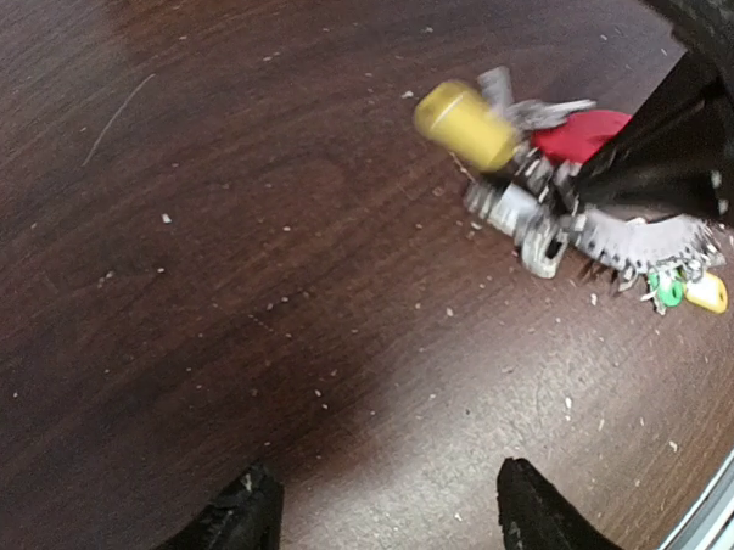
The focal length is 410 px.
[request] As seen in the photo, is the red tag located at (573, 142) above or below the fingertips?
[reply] Above.
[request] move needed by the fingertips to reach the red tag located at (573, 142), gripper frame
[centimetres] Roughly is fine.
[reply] Right: 8 cm, up: 7 cm and forward: 12 cm.
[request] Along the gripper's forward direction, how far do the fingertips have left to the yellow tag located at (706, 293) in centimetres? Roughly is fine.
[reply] 11 cm.
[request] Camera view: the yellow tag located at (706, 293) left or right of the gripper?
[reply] Right.
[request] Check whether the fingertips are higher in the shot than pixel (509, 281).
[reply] No.
